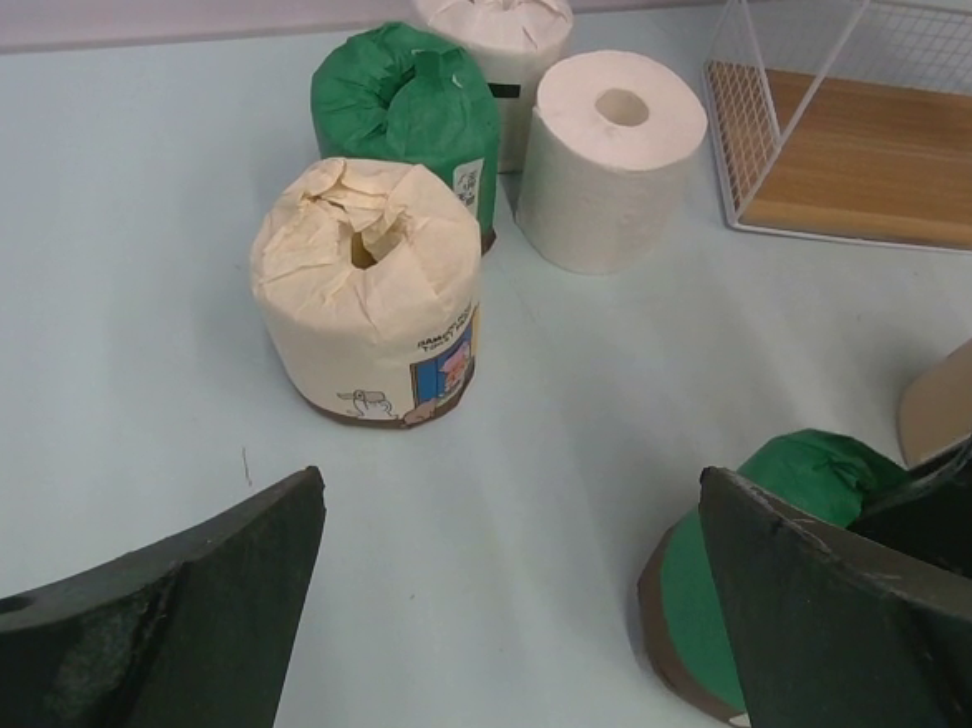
Question: From the camera's perspective, does the bare white roll at pixel <619, 125> sit right or left of the hand?
Answer: Right.

Question: What 3D move in camera directions (left/right, up/down, forward/back) takes the bare white roll at pixel <619, 125> to the position of the labelled white roll at pixel <516, 37>? In mm, please.
Answer: Left by 68 mm / up by 50 mm / back by 14 mm.

